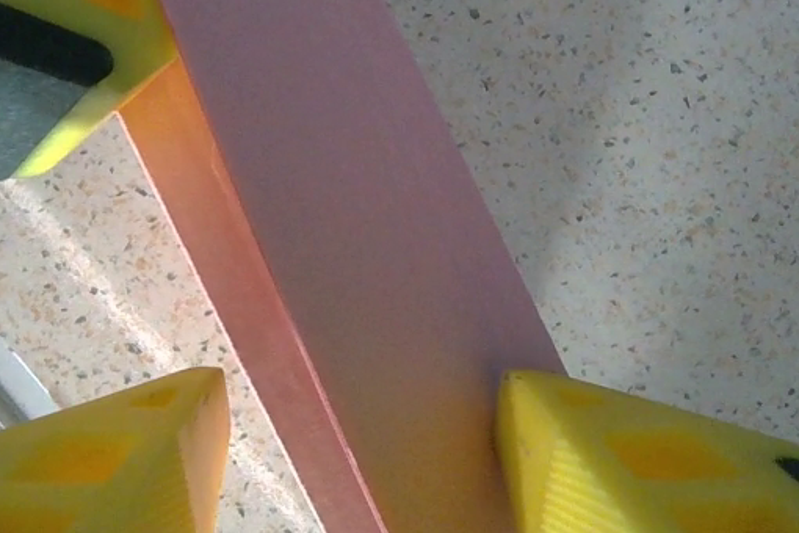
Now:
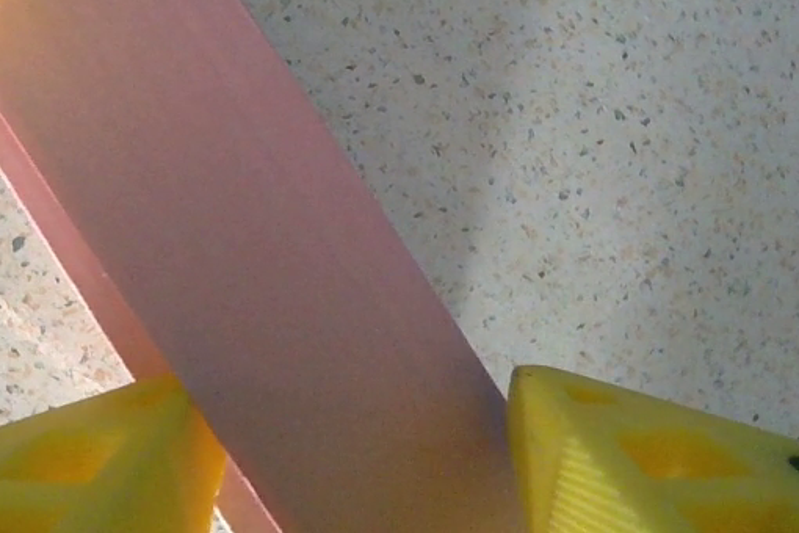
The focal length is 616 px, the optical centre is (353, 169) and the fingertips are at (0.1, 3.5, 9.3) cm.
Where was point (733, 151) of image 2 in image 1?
[794, 117]
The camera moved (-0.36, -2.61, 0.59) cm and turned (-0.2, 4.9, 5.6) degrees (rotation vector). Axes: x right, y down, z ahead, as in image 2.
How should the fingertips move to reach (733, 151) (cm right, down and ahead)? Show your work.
Match in image 1: (794, 117)
Lens distortion: small
Corrected for the turn = (794, 117) rotated by (0.2, -4.9, -5.6) degrees = (712, 80)
Shift in y = 80 - 151 = -71 px
Pixels from centre = 80 - 169 = -89 px
Depth = (focal length * move down - pixels from centre * move ahead) / shift = (616 * (-2.61) - (-89) * 0.59) / (-71) = (-1607.76 - (-52.51)) / (-71) = -1555.25 / (-71) = 21.9 cm
Right of the camera ~ 13.7 cm
Down from the camera ~ -0.7 cm
From the fingertips = (right, down, depth) - fingertips = (13.7, -0.7, 21.9) - (0.1, 3.5, 9.3) = (13.6, -4.2, 12.6) cm
If I closed now, would that point be between the fingertips? no
